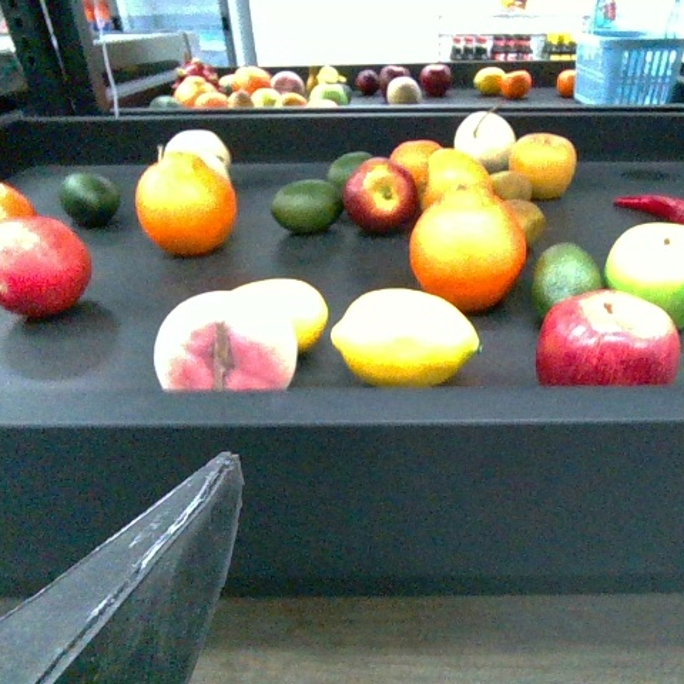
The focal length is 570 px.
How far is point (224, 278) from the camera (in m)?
0.532
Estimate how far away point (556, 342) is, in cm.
31.9
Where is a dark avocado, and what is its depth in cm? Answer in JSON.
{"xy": [566, 275], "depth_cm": 43.0}
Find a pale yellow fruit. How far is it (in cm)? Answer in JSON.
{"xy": [294, 302], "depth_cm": 38.5}
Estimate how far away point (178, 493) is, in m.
0.085
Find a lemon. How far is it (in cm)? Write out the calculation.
Pixel: (403, 337)
Endpoints: (331, 337), (479, 337)
Apparent size = 479 − 331 = 148 px
Physical size ≈ 9.1 cm
Distance = focal length × physical size ÷ apparent size = 570 × 9.1 ÷ 148 = 35.0 cm
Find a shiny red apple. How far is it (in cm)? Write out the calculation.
Pixel: (607, 339)
Endpoints: (539, 337), (679, 337)
Apparent size = 679 − 539 = 140 px
Physical size ≈ 7.7 cm
Distance = focal length × physical size ÷ apparent size = 570 × 7.7 ÷ 140 = 31.4 cm
